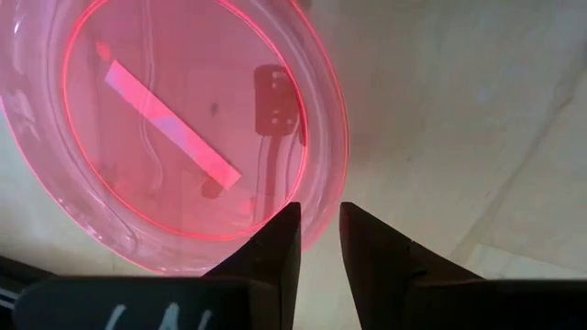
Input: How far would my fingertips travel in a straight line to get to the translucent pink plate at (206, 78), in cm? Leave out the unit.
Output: 7.6
